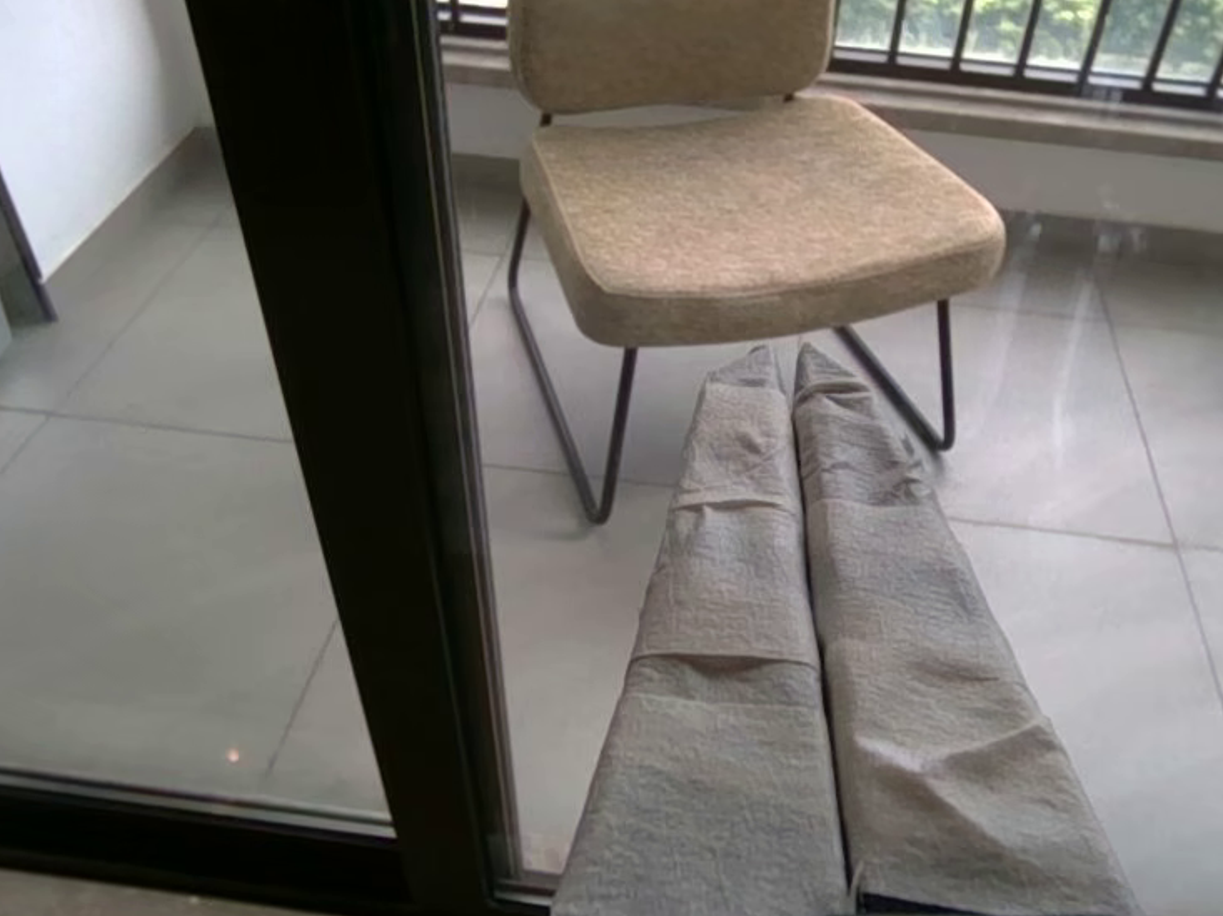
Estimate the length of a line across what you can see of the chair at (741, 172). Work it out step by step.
Physical span ≈ 65.0 cm
Edge pixels: (521, 175), (952, 170)
Apparent span = √((952 − 521)² + (175 − 170)²) = 431 px
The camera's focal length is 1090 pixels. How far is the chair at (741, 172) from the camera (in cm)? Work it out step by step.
Depth = focal length × physical span / apparent span = 1090 × 65.0 / 431 = 164.4 cm
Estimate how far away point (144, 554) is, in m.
1.559
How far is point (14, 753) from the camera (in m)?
1.322
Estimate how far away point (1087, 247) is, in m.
2.202
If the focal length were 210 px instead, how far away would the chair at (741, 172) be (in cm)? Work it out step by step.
Depth = focal length × physical span / apparent span = 210 × 65.0 / 431 = 31.7 cm
